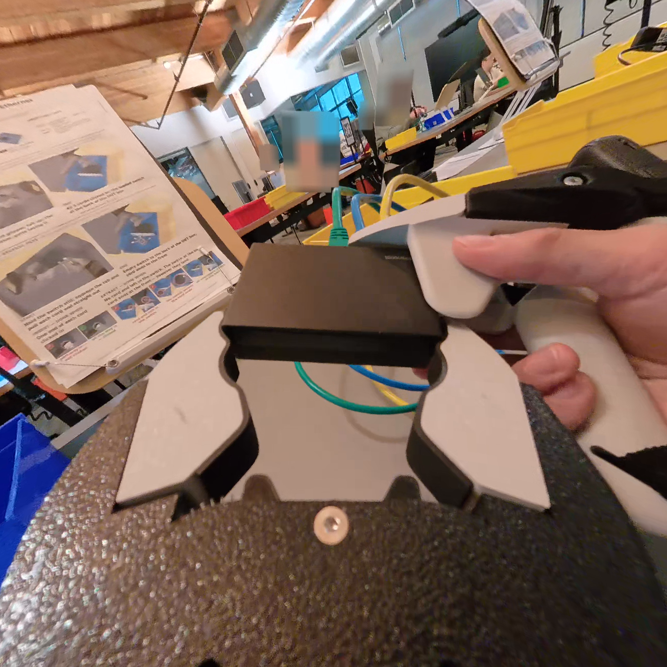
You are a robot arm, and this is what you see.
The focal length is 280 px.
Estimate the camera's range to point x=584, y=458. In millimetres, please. 64 millimetres
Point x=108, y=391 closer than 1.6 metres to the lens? Yep
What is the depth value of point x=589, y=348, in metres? 0.105 metres
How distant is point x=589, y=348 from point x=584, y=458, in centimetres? 6.1 centimetres
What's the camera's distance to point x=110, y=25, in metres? 3.808 metres
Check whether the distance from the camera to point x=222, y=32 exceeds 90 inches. Yep
